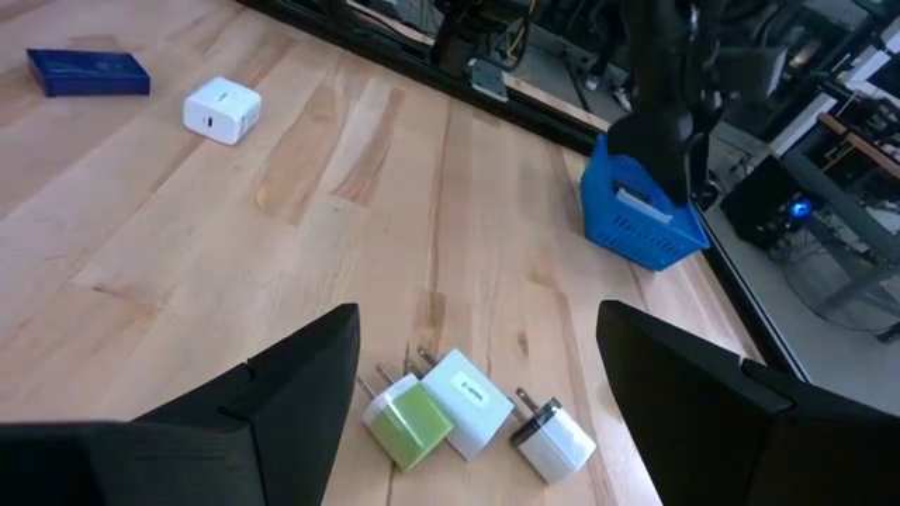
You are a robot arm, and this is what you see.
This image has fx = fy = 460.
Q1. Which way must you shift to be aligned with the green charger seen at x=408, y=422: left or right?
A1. left

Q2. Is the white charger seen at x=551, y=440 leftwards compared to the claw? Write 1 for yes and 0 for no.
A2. 0

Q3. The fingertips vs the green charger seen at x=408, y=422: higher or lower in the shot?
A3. higher

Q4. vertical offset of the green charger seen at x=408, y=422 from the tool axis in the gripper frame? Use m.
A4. 0.095 m down

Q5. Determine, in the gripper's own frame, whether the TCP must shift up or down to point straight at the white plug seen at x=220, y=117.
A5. up

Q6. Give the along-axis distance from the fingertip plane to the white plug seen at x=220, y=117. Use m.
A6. 0.244 m

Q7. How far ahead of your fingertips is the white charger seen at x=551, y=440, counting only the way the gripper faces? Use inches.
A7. 3.7 in

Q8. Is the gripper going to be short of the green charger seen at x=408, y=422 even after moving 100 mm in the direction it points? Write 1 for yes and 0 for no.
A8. 0

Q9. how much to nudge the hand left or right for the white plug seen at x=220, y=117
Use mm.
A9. 175 mm left

